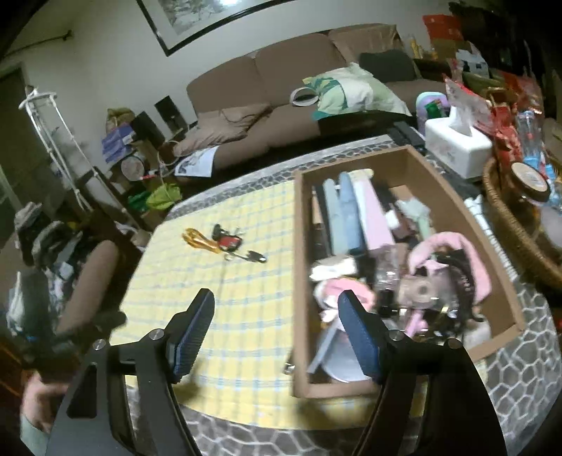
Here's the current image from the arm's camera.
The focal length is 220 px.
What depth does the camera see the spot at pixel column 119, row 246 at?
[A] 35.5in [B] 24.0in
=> A
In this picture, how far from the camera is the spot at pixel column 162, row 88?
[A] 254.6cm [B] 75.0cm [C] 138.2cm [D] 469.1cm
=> C
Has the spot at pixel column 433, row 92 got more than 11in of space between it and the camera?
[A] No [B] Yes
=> B
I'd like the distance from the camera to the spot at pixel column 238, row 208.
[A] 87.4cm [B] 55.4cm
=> B
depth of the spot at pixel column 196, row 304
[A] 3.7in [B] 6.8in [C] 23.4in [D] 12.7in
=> A
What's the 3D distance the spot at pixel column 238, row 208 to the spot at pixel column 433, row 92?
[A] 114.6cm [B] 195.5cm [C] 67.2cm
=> C
